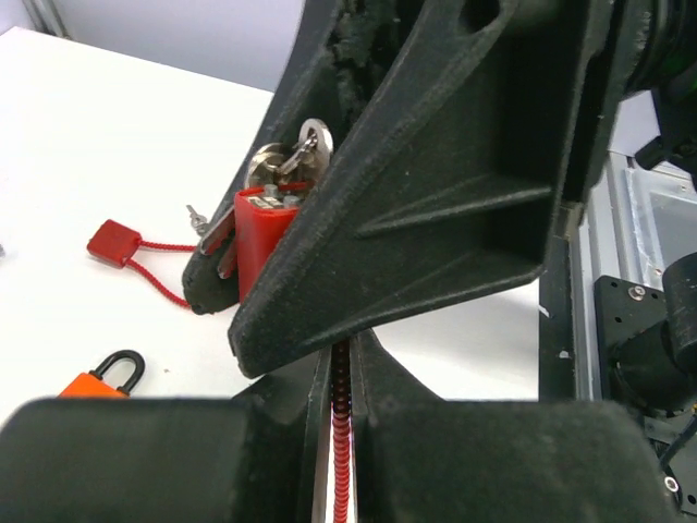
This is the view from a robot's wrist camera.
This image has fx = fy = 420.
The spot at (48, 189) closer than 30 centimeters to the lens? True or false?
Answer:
False
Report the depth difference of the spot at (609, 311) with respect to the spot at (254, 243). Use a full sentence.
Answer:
Along the optical axis, the spot at (609, 311) lies beyond the spot at (254, 243) by 30.5 centimeters.
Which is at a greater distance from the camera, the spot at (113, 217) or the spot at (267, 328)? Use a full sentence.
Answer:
Of the spot at (113, 217) and the spot at (267, 328), the one sitting further away is the spot at (113, 217).
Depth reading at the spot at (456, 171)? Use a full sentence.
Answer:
Looking through the camera, the spot at (456, 171) is about 9.6 centimeters away.
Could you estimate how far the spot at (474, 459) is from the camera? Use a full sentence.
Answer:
In camera coordinates, the spot at (474, 459) has a depth of 3.1 centimeters.
